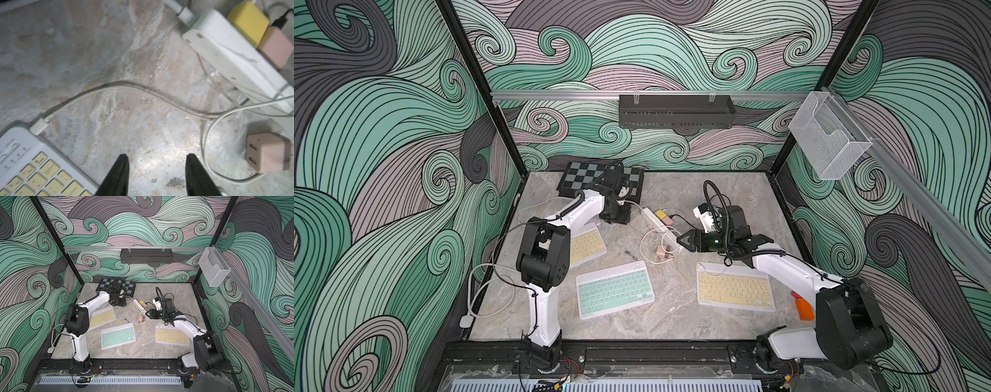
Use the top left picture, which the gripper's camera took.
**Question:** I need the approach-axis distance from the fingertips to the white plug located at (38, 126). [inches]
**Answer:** Roughly 2.1 in

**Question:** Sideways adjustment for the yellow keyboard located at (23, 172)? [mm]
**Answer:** 145 mm to the left

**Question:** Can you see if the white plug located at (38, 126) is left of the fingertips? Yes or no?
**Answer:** Yes

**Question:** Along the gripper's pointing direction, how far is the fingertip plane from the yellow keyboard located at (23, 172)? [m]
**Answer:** Roughly 0.034 m

